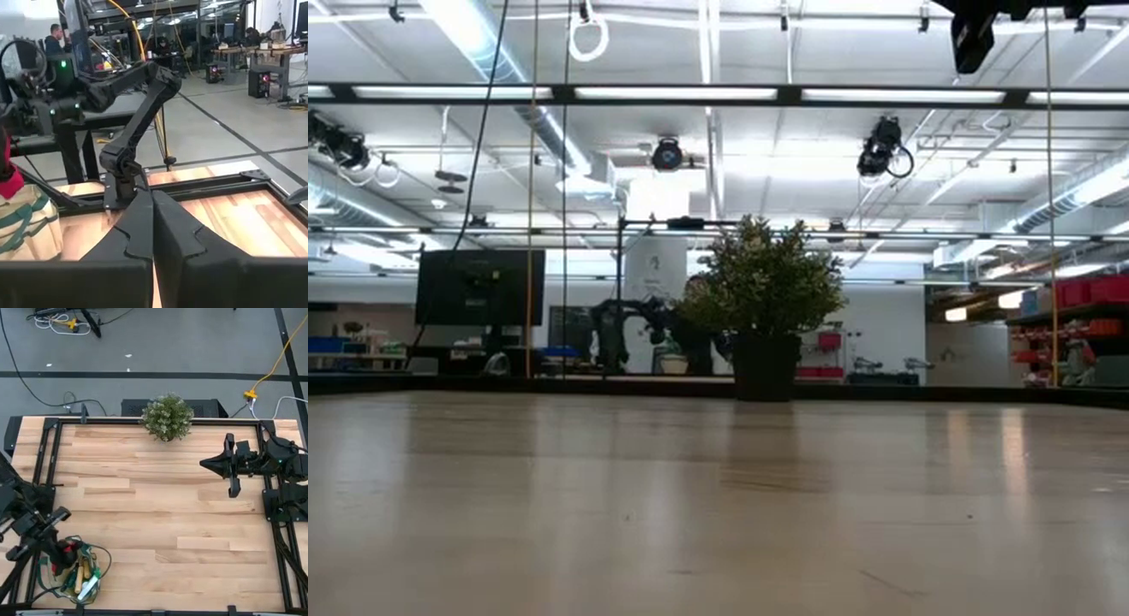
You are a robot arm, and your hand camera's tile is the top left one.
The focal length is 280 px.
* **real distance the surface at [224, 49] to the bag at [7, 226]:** 6.22m
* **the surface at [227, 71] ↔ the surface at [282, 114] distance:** 2.54m
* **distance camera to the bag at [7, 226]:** 0.46m
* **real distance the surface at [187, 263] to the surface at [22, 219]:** 0.48m
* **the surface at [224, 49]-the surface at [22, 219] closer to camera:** the surface at [22, 219]
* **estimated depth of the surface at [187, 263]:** 0.06m
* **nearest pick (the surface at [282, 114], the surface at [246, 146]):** the surface at [246, 146]
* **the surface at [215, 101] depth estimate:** 5.34m
